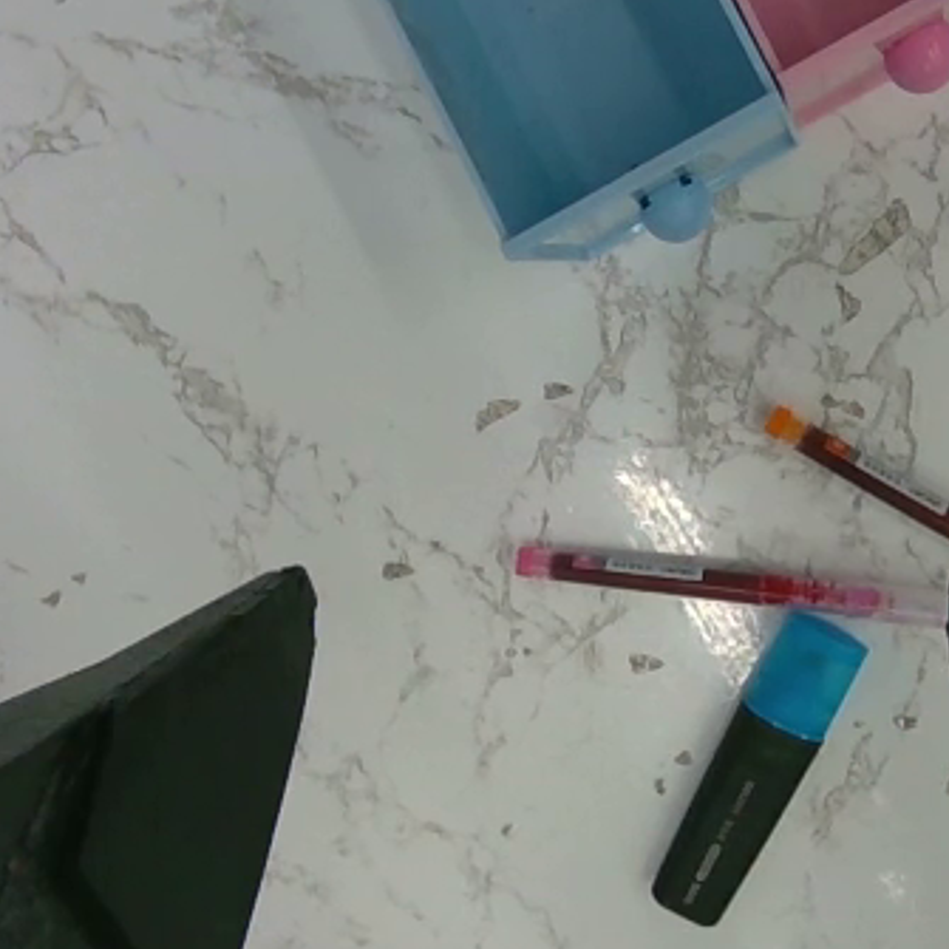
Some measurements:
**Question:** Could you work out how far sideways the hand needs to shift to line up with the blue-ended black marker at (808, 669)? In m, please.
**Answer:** Right: 0.052 meters.

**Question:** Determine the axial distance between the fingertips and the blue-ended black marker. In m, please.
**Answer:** 0.079 meters.

